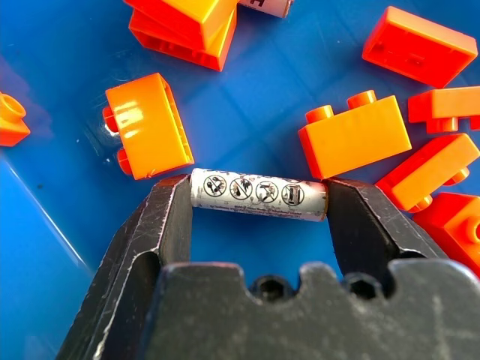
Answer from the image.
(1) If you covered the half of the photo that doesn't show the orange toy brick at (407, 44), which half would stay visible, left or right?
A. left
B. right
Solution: B
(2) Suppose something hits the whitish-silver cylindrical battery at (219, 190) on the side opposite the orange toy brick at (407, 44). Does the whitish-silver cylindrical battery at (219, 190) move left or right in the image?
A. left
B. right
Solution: B
